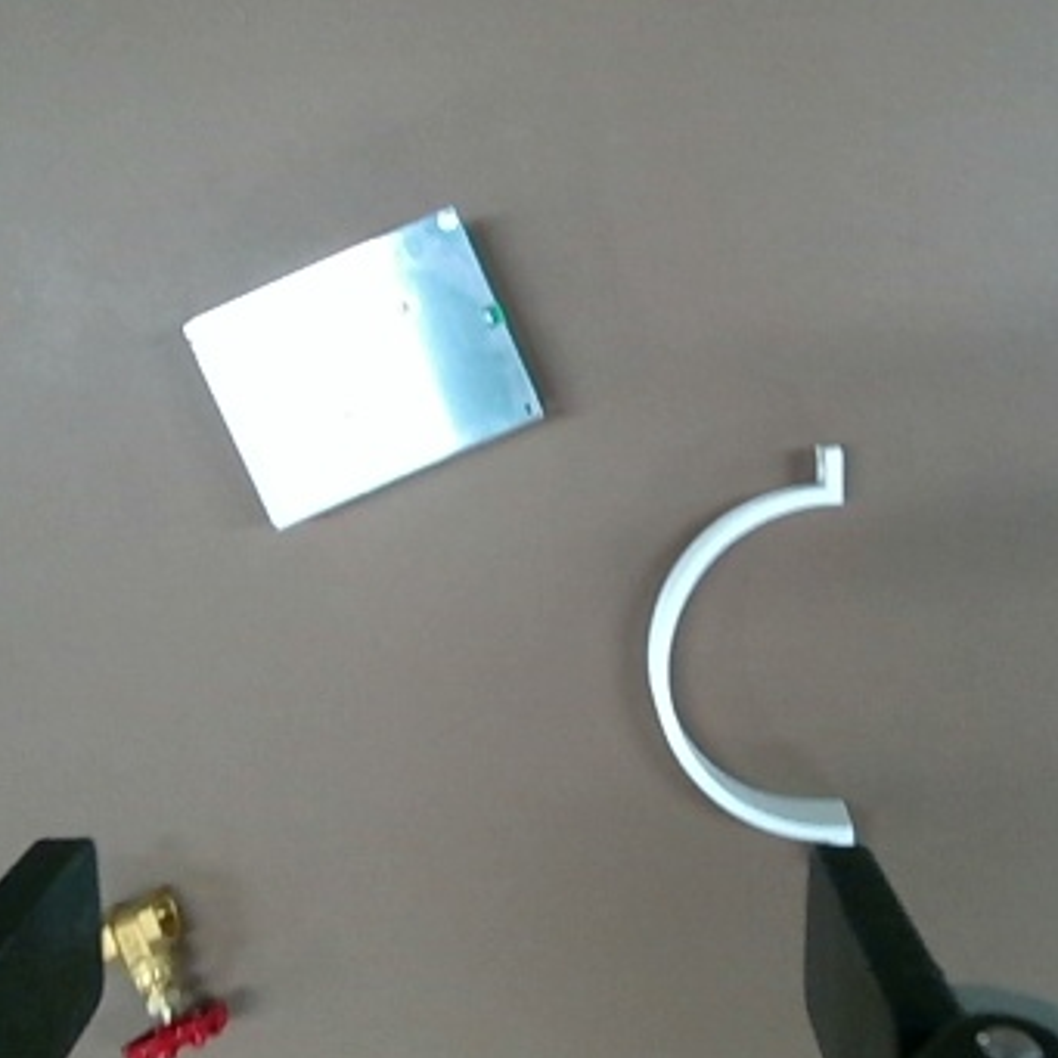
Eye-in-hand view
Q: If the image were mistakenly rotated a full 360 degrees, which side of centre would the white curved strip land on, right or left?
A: Right.
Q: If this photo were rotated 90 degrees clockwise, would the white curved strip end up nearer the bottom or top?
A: Bottom.
